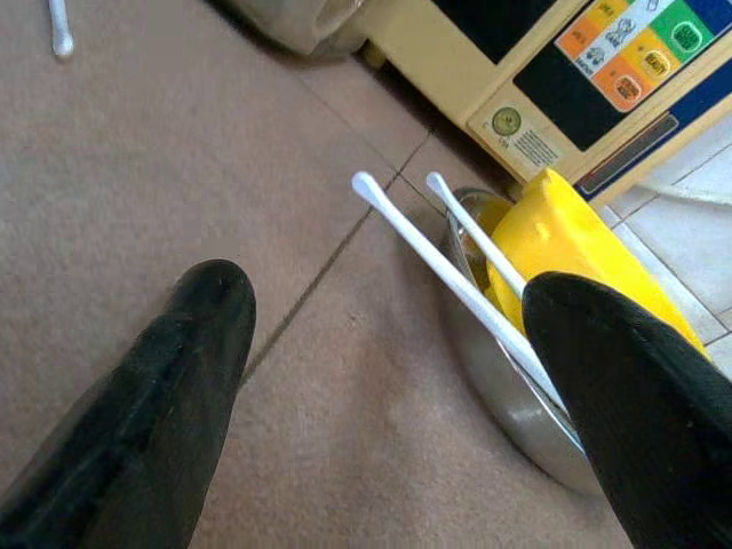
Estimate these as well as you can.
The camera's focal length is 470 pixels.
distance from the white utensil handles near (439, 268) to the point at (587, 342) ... 2.3 inches.
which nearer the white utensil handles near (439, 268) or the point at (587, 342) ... The point at (587, 342).
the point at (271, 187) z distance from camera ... 6.5 inches.
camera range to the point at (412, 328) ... 6.6 inches.
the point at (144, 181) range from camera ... 5.1 inches.
